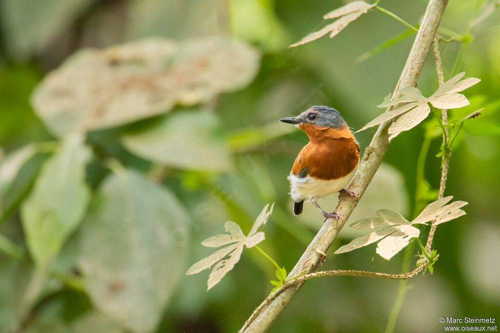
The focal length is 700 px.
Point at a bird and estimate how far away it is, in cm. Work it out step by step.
Pixel: (322, 157)
Opposite edges: (323, 221), (328, 106)
Size in pixels = √((328 - 323)² + (221 - 106)²) = 115 px
Actual size ≈ 7.9 cm
Depth = focal length × actual size / size in pixels = 700 × 7.9 / 115 = 48.1 cm
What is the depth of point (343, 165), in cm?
47.1
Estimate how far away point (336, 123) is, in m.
0.474
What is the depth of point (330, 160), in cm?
47.6
